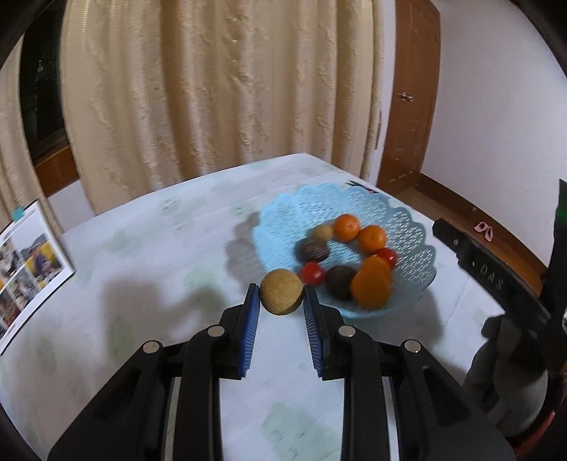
Operator: The round tan-brown fruit seen at (281, 291) or the light-blue lattice fruit basket seen at (411, 227), farther from camera? Reply in plain English.
Robot: The light-blue lattice fruit basket, it's more distant.
Operator: Looking at this photo, what's the depth of point (227, 59) (metres)? Reply in plain English.
Robot: It's about 0.458 metres away.
Operator: How far into the scene is point (380, 143), counting from the camera (metres)? Reply in plain English.
Robot: Its depth is about 1.284 metres.
